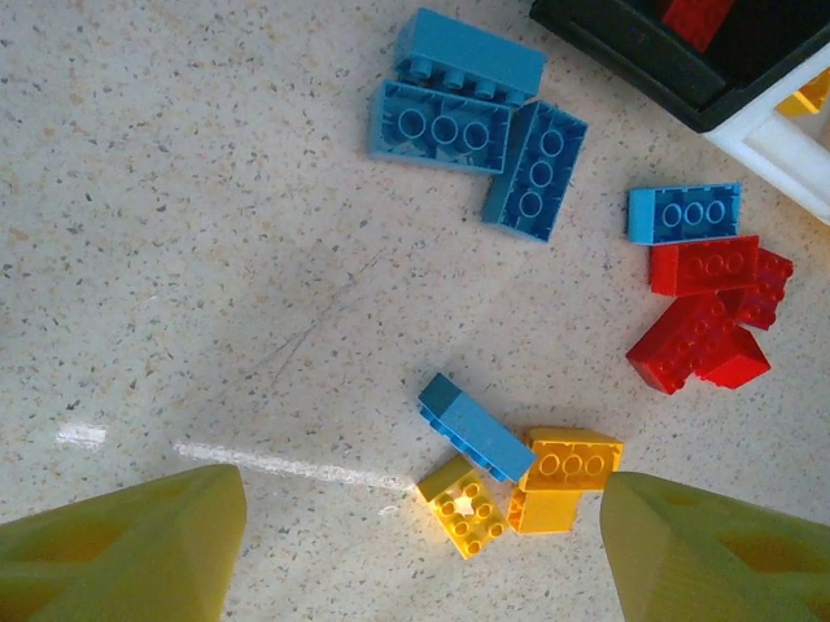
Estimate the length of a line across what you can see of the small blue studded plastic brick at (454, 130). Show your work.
Physical size ≈ 6.6 cm
Edge pixels: (369, 116), (506, 139)
Apparent size = sqrt((506 - 369)^2 + (139 - 116)^2) = 139 px
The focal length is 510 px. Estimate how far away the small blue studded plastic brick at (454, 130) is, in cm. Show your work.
Depth = focal length * physical size / apparent size = 510 * 6.6 / 139 = 24.2 cm
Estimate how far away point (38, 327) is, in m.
0.217
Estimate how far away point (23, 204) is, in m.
0.207
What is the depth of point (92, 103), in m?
0.208
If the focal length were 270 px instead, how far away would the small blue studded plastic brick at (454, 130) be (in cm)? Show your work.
Depth = focal length * physical size / apparent size = 270 * 6.6 / 139 = 12.8 cm
